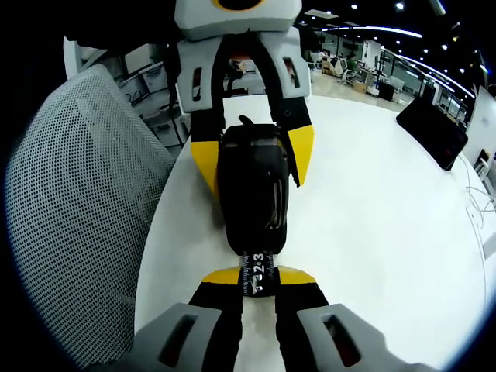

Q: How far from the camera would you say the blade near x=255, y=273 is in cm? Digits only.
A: 11.1
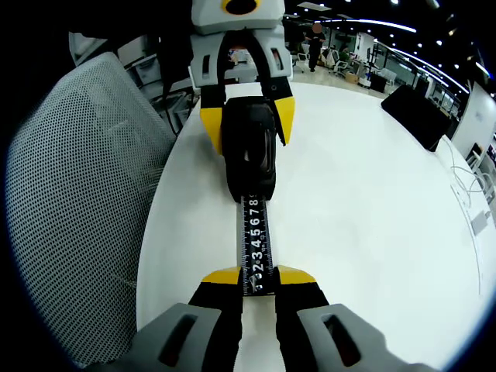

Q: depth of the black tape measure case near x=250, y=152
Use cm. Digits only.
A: 12.4
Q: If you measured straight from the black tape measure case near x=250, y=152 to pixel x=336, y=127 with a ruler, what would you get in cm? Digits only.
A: 21.7
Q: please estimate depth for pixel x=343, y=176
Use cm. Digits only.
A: 18.3
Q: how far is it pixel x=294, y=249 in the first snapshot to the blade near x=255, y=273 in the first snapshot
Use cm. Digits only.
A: 4.2
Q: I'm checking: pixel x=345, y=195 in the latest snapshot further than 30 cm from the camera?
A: No
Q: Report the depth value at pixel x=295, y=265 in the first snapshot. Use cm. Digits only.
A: 12.4
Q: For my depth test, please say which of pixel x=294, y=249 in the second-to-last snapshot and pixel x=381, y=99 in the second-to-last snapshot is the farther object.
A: pixel x=381, y=99 in the second-to-last snapshot
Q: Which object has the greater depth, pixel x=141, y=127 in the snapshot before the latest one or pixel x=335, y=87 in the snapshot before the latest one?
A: pixel x=335, y=87 in the snapshot before the latest one
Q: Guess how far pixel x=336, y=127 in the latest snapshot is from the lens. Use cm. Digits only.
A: 25.4
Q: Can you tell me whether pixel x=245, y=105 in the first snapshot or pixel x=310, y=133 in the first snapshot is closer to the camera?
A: pixel x=310, y=133 in the first snapshot
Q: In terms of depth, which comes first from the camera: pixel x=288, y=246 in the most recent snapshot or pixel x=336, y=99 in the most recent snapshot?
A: pixel x=288, y=246 in the most recent snapshot
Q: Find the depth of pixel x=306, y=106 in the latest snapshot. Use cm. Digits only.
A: 30.4
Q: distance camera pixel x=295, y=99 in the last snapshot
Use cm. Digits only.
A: 32.7
